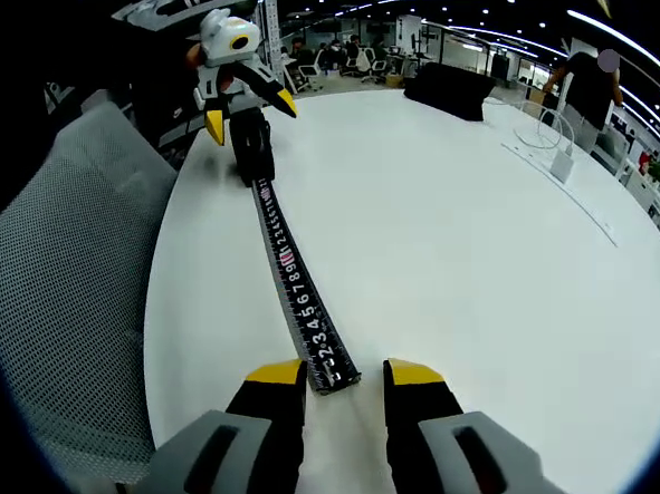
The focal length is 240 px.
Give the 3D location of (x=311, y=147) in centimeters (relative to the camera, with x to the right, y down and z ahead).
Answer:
(-2.8, -14.6, 32.6)

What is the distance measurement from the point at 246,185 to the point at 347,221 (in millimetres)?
142

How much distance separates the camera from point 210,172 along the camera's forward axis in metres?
0.319

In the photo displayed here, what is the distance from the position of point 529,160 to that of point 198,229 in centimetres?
52.9

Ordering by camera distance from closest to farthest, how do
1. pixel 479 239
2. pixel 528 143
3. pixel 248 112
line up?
pixel 479 239 → pixel 248 112 → pixel 528 143

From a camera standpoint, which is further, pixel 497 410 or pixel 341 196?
pixel 341 196

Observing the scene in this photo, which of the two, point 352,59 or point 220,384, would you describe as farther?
point 352,59

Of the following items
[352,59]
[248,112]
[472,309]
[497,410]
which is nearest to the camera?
[497,410]

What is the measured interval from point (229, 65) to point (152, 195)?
22.2cm

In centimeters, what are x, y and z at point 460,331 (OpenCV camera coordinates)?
(8.7, 5.7, 13.4)

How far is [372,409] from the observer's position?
110mm

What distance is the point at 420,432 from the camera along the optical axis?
0.165 ft

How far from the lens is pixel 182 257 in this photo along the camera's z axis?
204 millimetres

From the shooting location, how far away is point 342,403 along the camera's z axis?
11.4 centimetres

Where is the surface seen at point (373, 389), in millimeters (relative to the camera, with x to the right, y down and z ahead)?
(25, 83, 118)

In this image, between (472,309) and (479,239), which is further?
(479,239)

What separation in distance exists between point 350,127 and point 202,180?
0.256 m

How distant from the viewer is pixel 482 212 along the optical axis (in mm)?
210

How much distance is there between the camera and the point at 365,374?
0.125m

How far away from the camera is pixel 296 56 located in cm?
321.5

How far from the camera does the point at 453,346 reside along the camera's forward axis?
129mm

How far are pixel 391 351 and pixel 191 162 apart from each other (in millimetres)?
438

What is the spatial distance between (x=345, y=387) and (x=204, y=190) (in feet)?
0.952
